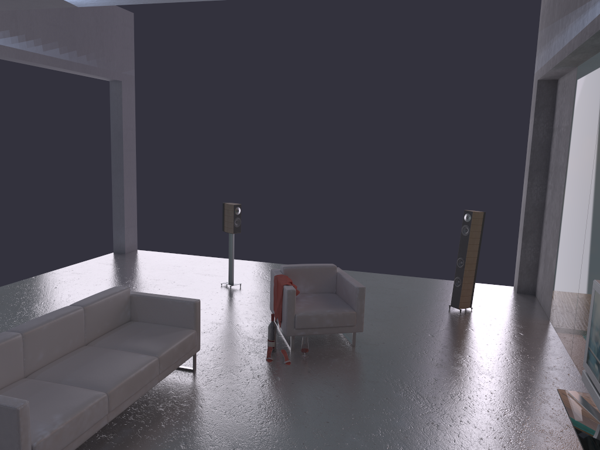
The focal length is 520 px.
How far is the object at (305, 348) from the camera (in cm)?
575.8
